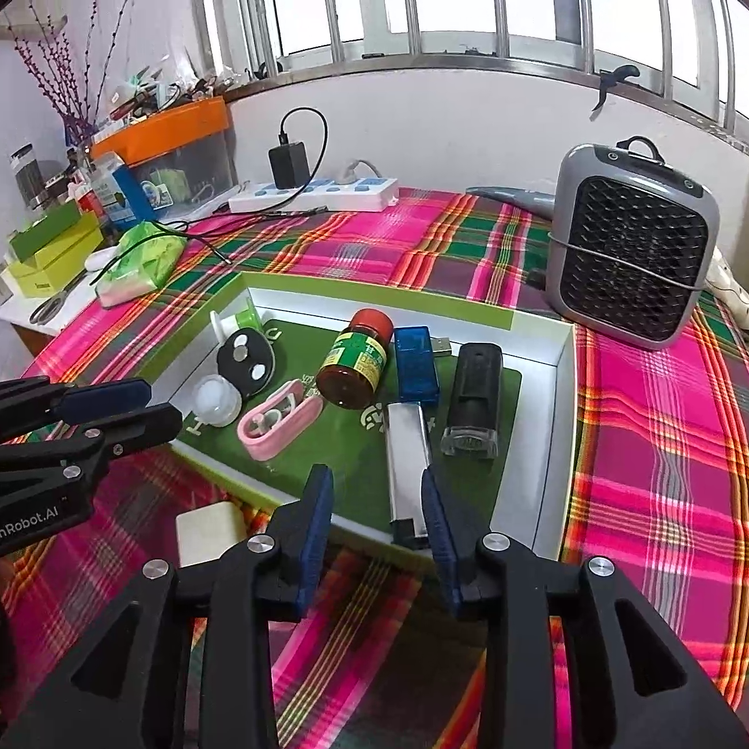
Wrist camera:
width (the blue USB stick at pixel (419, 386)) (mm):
21
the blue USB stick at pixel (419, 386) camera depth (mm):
185
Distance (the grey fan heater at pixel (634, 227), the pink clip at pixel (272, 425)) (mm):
242
